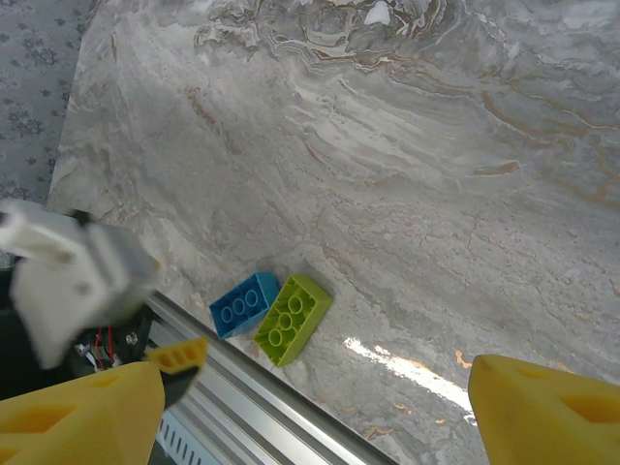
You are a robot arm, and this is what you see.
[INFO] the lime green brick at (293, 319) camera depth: 27.6 centimeters
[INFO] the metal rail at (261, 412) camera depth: 31.8 centimeters
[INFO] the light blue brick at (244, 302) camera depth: 30.5 centimeters
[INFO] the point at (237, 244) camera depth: 34.6 centimeters
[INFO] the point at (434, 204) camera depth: 24.4 centimeters
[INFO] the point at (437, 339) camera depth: 23.6 centimeters
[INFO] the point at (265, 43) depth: 34.4 centimeters
